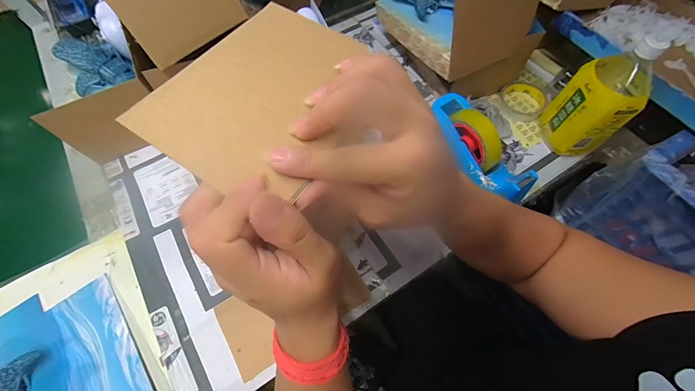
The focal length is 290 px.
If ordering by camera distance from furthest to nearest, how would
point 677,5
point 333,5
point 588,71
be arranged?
point 333,5 > point 677,5 > point 588,71

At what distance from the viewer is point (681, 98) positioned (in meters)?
0.41

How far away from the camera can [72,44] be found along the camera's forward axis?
556 mm

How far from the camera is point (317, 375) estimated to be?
0.713 feet

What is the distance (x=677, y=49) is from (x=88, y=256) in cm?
101.3

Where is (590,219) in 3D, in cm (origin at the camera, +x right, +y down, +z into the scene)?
(45.4, 4.5, 54.6)

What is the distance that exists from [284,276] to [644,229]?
0.60 metres

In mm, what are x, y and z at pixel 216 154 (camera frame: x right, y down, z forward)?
(-79, -25, 176)

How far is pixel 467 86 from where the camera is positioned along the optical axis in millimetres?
603

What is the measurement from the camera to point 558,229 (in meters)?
0.32

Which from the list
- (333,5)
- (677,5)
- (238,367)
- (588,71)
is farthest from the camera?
(333,5)

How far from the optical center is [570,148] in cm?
51.3

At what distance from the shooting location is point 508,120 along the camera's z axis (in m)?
0.57

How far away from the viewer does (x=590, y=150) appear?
51.6cm

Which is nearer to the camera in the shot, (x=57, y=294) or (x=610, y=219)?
(x=57, y=294)

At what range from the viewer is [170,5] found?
40.4cm

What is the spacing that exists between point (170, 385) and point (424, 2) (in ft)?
2.45

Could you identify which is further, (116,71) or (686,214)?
(116,71)

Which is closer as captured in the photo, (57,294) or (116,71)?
(57,294)

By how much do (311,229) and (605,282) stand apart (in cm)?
26.1

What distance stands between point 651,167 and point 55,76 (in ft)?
3.70

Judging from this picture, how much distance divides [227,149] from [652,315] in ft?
1.03

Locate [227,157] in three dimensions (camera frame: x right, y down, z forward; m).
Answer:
(-0.072, -0.023, 0.175)
